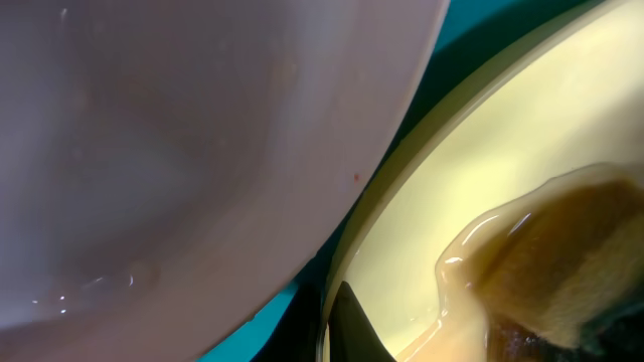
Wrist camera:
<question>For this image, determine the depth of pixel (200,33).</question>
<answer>about 2.4in</answer>
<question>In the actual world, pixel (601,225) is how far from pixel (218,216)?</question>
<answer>about 5.2in</answer>
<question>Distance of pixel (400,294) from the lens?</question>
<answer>about 4.2in</answer>
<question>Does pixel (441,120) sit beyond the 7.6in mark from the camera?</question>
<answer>no</answer>
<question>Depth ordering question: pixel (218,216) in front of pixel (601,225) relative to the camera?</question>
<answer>yes</answer>
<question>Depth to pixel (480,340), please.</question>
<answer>about 5.1in</answer>
